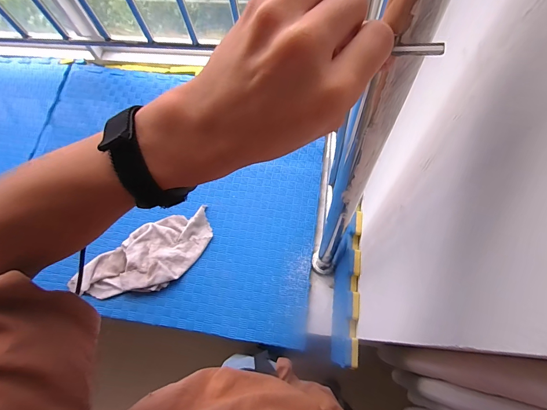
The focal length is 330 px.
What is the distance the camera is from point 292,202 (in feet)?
2.924

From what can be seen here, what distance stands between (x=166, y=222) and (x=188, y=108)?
2.389ft

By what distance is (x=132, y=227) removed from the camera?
2.857 feet

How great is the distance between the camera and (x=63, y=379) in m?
0.238

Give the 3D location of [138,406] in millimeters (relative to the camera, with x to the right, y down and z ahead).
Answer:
(-134, 200, 325)

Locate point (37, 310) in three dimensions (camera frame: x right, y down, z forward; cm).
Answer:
(-18.0, 8.1, 25.2)

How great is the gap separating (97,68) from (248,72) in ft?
3.573

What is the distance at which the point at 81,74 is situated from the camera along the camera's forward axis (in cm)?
102.6

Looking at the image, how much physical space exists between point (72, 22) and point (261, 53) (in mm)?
1060

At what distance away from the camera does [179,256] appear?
830 mm

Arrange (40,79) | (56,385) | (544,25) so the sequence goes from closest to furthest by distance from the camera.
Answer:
1. (544,25)
2. (56,385)
3. (40,79)

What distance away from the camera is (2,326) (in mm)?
218

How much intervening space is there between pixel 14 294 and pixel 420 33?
30.7cm

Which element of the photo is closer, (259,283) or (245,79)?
(245,79)

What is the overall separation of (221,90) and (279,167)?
802mm

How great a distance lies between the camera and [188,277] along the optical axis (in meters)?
0.817

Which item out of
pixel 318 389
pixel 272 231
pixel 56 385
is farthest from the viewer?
pixel 272 231

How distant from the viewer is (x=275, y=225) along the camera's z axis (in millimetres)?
870

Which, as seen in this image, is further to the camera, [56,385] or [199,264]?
[199,264]

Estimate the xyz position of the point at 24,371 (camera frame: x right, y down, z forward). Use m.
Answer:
(-0.161, 0.108, 0.212)

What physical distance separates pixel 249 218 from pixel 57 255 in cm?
63.7

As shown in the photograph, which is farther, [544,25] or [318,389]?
[318,389]

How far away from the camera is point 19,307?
238 mm
